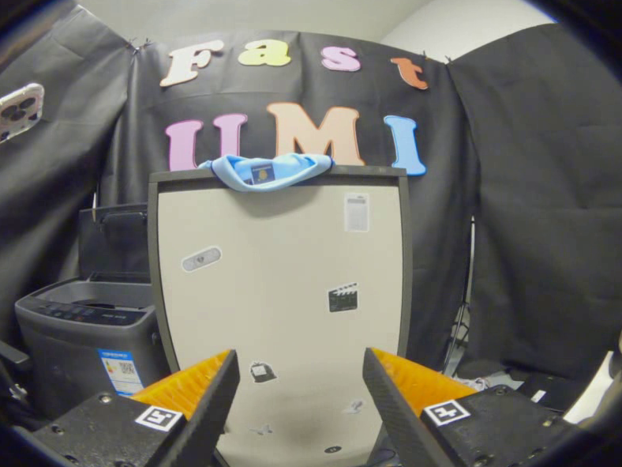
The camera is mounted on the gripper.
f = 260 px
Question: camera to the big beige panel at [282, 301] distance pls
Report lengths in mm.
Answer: ~312 millimetres

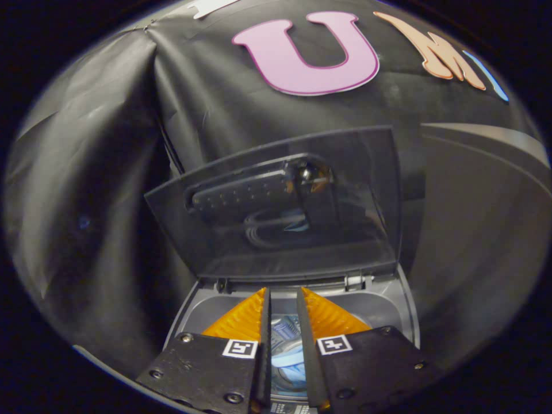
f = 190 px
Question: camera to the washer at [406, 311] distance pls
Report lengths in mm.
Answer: ~150 millimetres

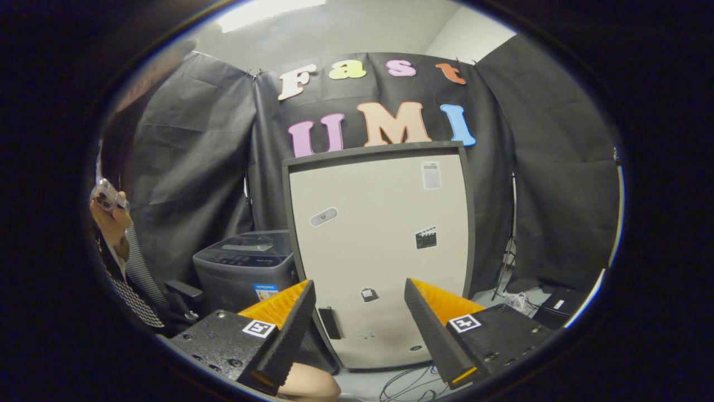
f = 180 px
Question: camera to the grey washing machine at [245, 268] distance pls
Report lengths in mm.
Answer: ~359 millimetres

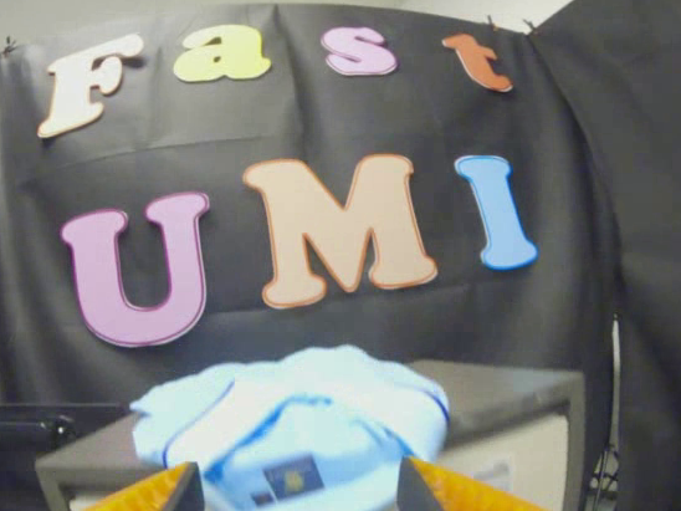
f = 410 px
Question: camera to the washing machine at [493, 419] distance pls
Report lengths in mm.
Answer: ~209 millimetres

